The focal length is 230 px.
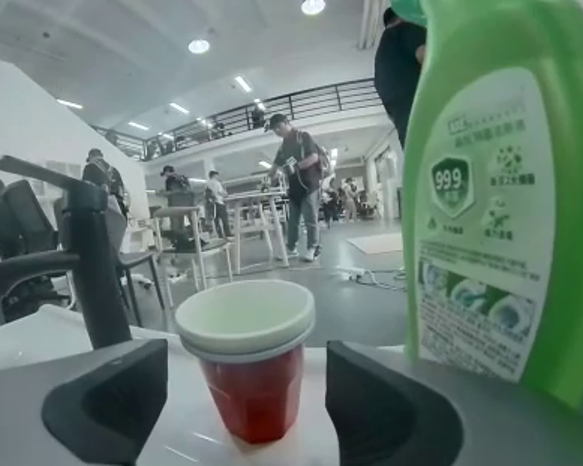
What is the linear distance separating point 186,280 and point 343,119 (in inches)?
198.00

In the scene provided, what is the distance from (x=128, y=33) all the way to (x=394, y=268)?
7155 millimetres

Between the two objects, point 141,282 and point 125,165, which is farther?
point 125,165

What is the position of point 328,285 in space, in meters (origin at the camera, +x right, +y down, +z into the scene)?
(0.285, 0.391, 1.692)

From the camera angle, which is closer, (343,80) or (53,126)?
(53,126)

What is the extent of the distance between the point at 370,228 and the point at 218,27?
585.7 cm

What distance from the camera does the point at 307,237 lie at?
2.476m

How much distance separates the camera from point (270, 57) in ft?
17.633

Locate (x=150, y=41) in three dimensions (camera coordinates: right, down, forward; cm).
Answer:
(-332.1, -493.6, 395.1)

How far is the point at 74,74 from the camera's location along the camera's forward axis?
12.431 feet

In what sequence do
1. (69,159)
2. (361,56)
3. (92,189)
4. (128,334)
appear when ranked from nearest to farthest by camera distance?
1. (92,189)
2. (128,334)
3. (69,159)
4. (361,56)

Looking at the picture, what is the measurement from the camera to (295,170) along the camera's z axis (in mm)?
2280

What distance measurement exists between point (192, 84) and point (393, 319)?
24.934 feet

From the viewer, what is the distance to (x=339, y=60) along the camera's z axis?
196.27 inches

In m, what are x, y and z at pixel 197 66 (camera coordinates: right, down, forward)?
(-2.511, -4.810, 5.208)

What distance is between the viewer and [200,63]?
5128 mm

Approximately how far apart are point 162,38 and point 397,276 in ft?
22.706

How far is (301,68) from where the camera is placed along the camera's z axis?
518.3 centimetres

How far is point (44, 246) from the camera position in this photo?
2.812 ft

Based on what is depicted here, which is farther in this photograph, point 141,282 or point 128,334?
point 141,282

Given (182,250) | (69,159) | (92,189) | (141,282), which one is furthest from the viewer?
(69,159)

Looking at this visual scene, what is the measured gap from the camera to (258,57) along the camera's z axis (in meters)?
5.339

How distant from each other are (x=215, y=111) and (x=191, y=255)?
6476 millimetres
